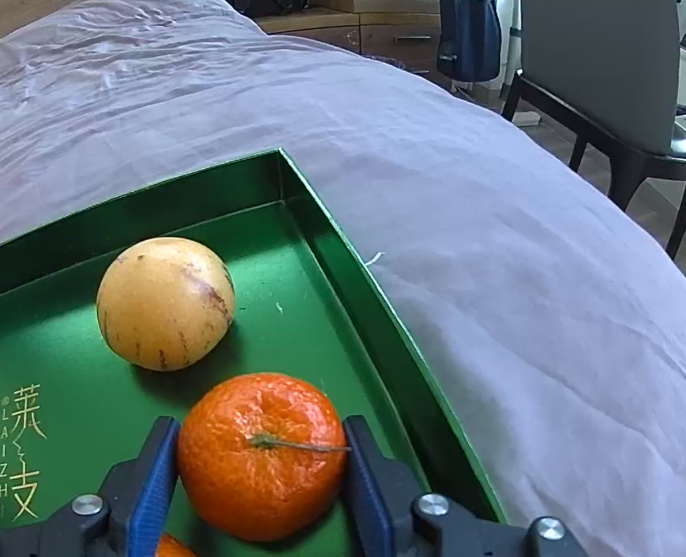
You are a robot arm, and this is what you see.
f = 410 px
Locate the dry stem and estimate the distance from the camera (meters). (264,441), 0.094 m
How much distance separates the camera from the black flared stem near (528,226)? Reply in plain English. I don't see the black flared stem anywhere in the frame.
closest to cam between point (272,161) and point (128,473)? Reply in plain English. Point (272,161) and point (128,473) differ in depth, and the closer of them is point (128,473).
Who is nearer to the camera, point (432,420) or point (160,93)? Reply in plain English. Between point (432,420) and point (160,93), the lens is nearest to point (432,420).
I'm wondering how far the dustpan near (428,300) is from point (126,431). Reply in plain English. I can't find the dustpan in this picture.
